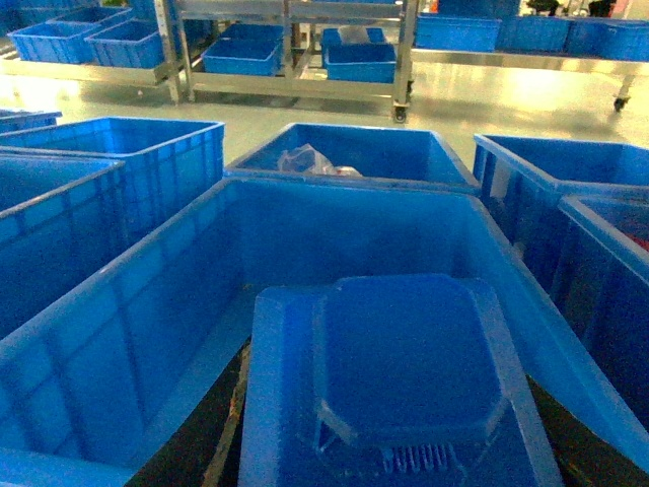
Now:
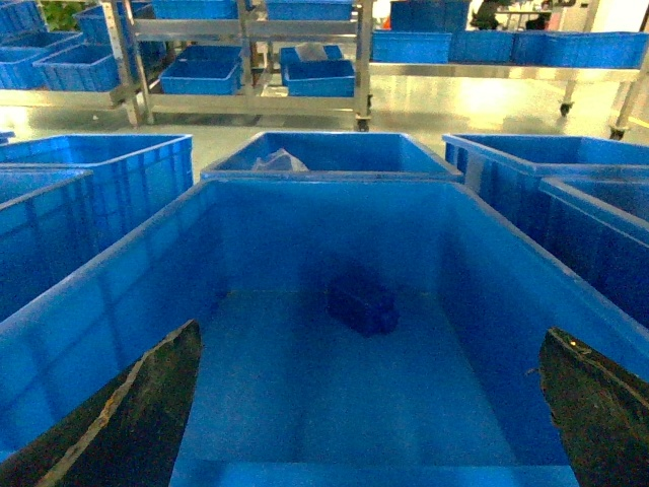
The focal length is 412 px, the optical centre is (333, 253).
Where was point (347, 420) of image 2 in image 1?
hidden
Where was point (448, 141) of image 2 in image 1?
[479, 143]
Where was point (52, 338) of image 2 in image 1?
[67, 338]
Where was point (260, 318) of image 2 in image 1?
hidden
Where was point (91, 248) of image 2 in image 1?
[120, 236]
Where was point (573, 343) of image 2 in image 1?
on the gripper
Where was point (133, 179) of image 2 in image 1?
[164, 167]
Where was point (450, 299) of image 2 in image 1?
hidden
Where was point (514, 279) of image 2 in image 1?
[507, 308]
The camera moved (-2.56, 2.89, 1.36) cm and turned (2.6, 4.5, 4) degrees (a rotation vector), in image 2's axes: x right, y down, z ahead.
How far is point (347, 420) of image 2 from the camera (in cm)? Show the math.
Same point in image 1: hidden, so can't triangulate
Depth by eye ~ 35.7 cm
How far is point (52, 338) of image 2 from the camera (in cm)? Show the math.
Same point in image 1: (67, 338)
Lens distortion: small
Without the rotation = (67, 338) rotated by (-2.6, -4.5, -4) degrees = (23, 384)
Disparity in y = 384 - 338 = 46 px
Pixels from centre = 384 - 253 = 131 px
Depth = (focal length * move down - pixels from centre * move ahead) / disparity = (412 * 2.89 - 131 * 1.36) / 46 = (1190.68 - 178.16) / 46 = 1012.52 / 46 = 22.0 cm
